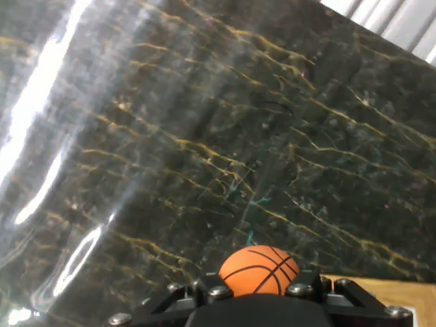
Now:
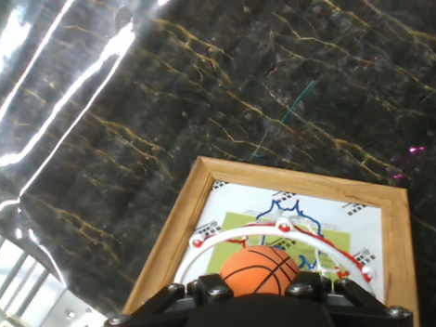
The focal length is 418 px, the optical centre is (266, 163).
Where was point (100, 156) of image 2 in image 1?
[127, 272]
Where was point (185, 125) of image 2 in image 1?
[210, 236]
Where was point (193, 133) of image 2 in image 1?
[219, 243]
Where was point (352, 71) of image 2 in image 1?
[372, 176]
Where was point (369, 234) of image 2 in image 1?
out of view
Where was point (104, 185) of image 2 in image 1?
[132, 300]
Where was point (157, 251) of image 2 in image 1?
out of view
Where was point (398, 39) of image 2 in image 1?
[414, 145]
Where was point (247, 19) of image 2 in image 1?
[266, 135]
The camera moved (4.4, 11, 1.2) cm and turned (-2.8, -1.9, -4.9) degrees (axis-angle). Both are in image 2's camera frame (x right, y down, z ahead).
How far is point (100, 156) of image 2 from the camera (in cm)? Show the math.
In image 1: (127, 272)
Lens distortion: small
Without the rotation = (127, 272) rotated by (2.8, 1.9, 4.9) degrees = (136, 238)
Shift in y = 238 - 156 = 82 px
Pixels from centre = 238 - 163 = 75 px
Depth = (focal length · move down - pixels from centre · move ahead) / shift = (418 · 11 - 75 · 1.2) / 82 = (4598 - 90) / 82 = 4508 / 82 = 55.0 cm
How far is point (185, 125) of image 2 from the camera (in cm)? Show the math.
In image 1: (210, 236)
Lens distortion: small
Without the rotation = (210, 236) rotated by (2.8, 1.9, 4.9) degrees = (219, 210)
Shift in y = 210 - 125 = 85 px
Pixels from centre = 210 - 163 = 47 px
Depth = (focal length · move down - pixels from centre · move ahead) / shift = (418 · 11 - 47 · 1.2) / 85 = (4598 - 56.4) / 85 = 4541.6 / 85 = 53.4 cm
